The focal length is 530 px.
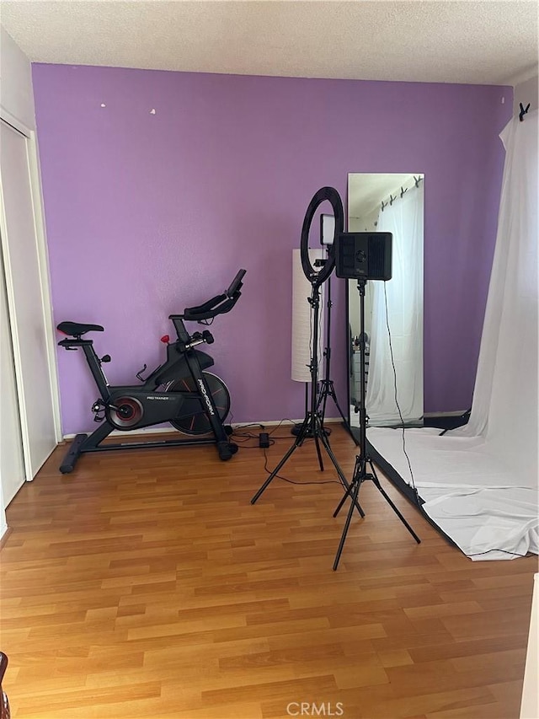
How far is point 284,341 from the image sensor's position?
13.1 ft

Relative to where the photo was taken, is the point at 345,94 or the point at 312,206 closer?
the point at 312,206

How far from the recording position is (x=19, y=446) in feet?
10.2

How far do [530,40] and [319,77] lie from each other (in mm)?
1322

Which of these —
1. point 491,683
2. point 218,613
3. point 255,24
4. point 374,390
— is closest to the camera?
point 491,683

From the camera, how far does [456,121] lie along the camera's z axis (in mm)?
3900

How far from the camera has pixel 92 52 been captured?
125 inches

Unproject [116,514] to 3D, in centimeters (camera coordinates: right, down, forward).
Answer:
(-81, 82, 280)

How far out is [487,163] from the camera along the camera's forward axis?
3.98 m

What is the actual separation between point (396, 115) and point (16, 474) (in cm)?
350

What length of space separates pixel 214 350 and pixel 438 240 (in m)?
1.91

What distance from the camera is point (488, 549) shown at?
94.8 inches

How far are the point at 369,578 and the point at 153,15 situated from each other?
9.54 ft

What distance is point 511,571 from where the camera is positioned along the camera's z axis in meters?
2.28

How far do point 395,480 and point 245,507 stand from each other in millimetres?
924

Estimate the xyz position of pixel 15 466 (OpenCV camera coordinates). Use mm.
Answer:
(-1465, 617, 3031)

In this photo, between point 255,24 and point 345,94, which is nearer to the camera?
point 255,24

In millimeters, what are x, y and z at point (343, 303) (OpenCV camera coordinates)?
(566, -427, 4035)

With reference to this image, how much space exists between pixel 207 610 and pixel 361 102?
135 inches

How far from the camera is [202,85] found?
11.7ft

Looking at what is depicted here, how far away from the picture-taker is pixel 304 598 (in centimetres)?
212

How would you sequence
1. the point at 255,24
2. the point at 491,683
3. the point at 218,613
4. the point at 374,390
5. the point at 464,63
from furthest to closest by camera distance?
the point at 374,390
the point at 464,63
the point at 255,24
the point at 218,613
the point at 491,683

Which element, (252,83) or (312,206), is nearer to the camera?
(312,206)
